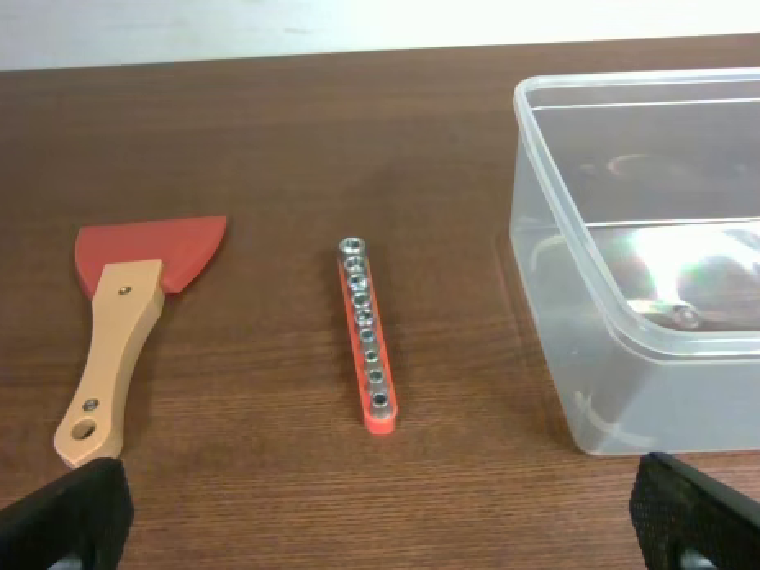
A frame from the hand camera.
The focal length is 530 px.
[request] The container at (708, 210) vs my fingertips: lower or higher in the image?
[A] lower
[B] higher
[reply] [B]
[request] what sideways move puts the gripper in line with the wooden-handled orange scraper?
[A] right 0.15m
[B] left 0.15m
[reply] [B]
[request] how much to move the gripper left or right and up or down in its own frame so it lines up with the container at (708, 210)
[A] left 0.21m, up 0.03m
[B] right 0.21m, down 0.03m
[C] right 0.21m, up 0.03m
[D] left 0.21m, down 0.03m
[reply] [B]
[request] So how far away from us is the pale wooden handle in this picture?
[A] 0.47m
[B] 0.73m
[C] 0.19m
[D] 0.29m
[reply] [D]
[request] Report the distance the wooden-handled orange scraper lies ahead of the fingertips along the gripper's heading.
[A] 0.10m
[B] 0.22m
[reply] [B]
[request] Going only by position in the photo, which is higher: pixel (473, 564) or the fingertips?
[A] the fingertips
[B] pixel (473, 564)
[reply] [A]
